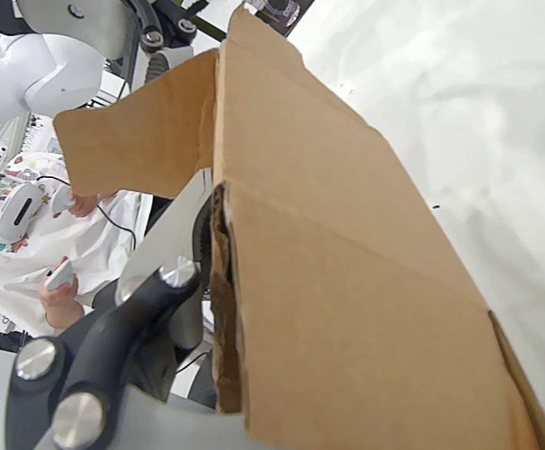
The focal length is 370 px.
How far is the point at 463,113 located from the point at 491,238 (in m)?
0.087

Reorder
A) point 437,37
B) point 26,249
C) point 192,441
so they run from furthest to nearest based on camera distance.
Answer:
point 26,249 > point 437,37 > point 192,441

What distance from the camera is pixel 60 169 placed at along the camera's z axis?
35.41 inches

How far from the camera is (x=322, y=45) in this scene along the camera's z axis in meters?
0.416

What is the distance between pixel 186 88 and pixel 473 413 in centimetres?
13.6

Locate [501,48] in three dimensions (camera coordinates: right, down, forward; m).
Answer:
(0.149, -0.113, 0.229)

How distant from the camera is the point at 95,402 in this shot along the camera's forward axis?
0.060 meters

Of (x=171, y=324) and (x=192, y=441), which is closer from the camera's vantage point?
(x=192, y=441)

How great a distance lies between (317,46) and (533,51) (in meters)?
0.264

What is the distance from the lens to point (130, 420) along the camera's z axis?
6.1 centimetres

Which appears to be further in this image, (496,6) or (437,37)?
(437,37)

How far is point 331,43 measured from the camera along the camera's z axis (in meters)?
0.402

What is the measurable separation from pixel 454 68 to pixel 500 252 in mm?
134

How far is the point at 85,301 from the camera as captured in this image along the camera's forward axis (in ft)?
2.842

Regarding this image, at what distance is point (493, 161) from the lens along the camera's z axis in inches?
8.75

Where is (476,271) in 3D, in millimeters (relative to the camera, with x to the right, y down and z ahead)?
(113, 25, 218)

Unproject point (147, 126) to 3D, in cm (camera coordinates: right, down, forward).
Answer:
(-5.6, -4.4, 15.7)

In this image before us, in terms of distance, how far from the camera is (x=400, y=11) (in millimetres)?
314

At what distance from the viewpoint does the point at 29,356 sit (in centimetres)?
7.1

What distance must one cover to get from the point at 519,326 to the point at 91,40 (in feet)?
0.847

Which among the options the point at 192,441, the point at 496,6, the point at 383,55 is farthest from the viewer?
the point at 383,55

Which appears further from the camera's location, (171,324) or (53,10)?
(53,10)

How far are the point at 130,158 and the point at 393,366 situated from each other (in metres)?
0.143
